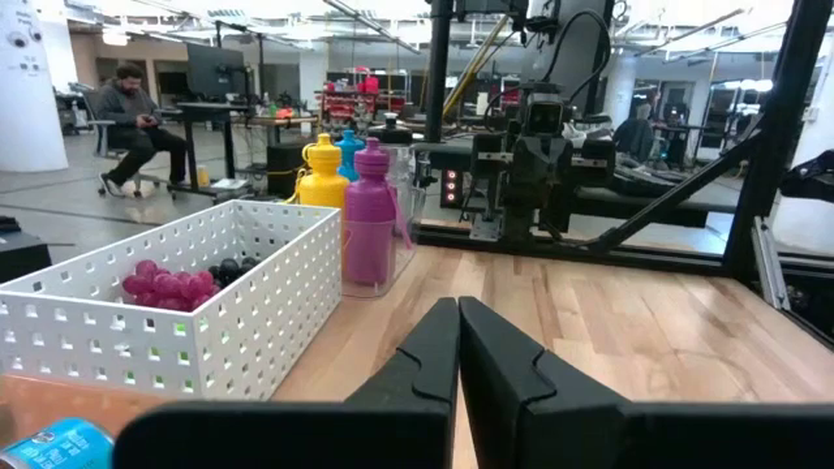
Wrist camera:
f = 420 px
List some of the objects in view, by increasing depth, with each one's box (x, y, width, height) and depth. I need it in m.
- white perforated basket: [0, 201, 341, 199], 0.256 m
- red grape bunch: [121, 261, 99, 50], 0.356 m
- purple water bottle: [345, 138, 51, 146], 0.552 m
- yellow water bottle: [297, 133, 52, 75], 0.577 m
- clear bottle: [369, 113, 47, 105], 0.615 m
- blue water bottle: [335, 130, 30, 51], 0.649 m
- black desk: [0, 232, 52, 52], 2.445 m
- computer monitor: [186, 43, 62, 55], 4.159 m
- black desk: [169, 103, 80, 100], 4.243 m
- black desk: [653, 124, 51, 45], 4.386 m
- computer monitor: [662, 102, 27, 22], 4.535 m
- computer monitor: [158, 72, 32, 23], 4.783 m

